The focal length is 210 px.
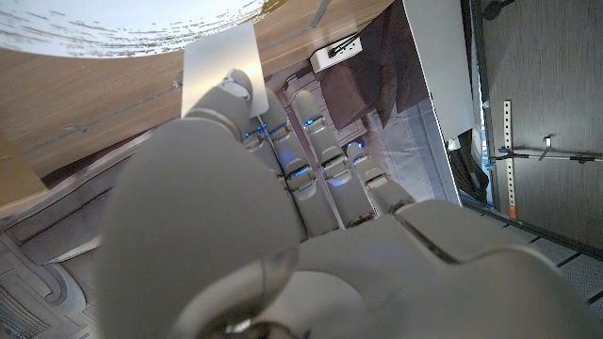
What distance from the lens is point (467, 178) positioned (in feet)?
6.953

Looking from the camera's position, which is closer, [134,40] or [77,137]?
[134,40]

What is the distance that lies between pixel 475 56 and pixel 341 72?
154.2 centimetres

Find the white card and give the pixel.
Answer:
(219, 68)

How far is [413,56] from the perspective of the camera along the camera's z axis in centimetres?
74.1

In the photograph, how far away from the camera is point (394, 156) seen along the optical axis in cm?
81.9

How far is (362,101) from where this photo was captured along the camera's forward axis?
2.465ft

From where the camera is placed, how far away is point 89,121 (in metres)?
0.359

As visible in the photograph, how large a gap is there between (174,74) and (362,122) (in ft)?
2.005

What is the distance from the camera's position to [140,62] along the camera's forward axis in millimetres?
251

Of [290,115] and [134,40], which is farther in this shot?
[290,115]

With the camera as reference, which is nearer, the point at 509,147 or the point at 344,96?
the point at 344,96

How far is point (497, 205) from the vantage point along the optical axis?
195.6cm

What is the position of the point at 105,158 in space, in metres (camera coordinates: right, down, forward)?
(-0.581, -0.049, 0.631)

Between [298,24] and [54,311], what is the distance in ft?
3.602

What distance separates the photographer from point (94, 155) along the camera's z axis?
62.6 cm

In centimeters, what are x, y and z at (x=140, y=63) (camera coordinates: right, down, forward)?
(-19.1, -12.5, 25.3)

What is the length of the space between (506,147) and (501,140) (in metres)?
0.058
